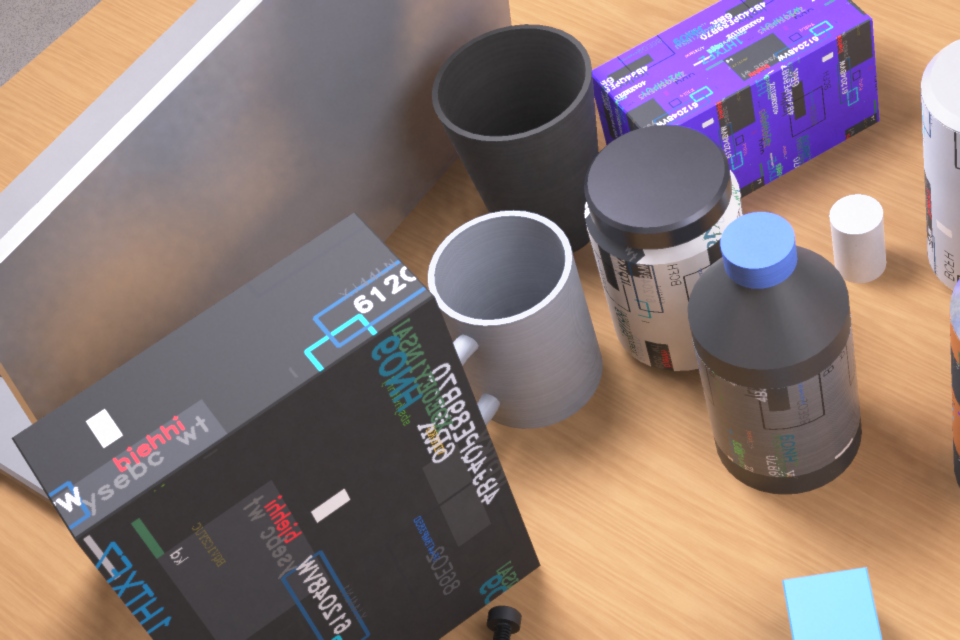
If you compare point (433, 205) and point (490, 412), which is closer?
point (490, 412)

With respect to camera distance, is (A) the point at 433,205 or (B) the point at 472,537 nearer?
(B) the point at 472,537

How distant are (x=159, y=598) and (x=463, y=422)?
138 millimetres

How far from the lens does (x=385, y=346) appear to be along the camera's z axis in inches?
25.31

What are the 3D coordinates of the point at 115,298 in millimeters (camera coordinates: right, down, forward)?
(-160, -9, 757)

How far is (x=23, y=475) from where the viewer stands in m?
0.883

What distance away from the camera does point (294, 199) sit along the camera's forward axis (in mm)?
843

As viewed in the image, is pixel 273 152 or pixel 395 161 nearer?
pixel 273 152

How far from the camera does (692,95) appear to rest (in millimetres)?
854

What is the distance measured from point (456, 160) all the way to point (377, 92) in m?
0.117

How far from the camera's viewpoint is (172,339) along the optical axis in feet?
2.158

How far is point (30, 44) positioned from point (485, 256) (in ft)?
6.204

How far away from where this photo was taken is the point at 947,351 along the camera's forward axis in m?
0.817

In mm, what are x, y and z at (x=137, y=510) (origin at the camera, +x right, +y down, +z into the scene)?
(-123, 68, 619)

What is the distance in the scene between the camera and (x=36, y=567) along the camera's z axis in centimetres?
86.0

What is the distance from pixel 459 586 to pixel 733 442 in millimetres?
138

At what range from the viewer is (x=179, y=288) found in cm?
79.5
